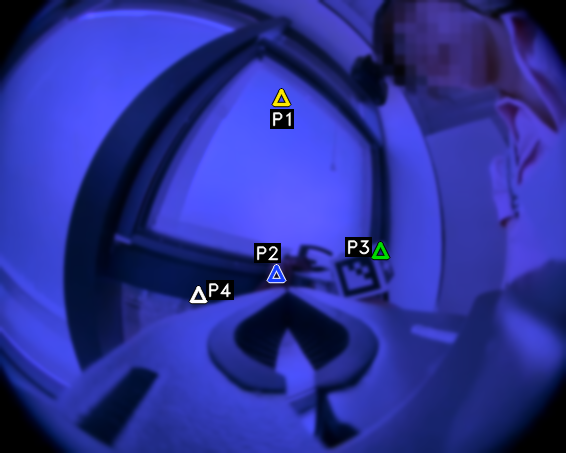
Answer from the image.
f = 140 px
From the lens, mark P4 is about 9.0 inches away.
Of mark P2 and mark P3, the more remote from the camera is mark P2.
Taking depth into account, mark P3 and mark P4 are 12.6 inches apart.
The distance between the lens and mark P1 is 17.1 inches.
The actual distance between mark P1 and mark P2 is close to 24.7 inches.
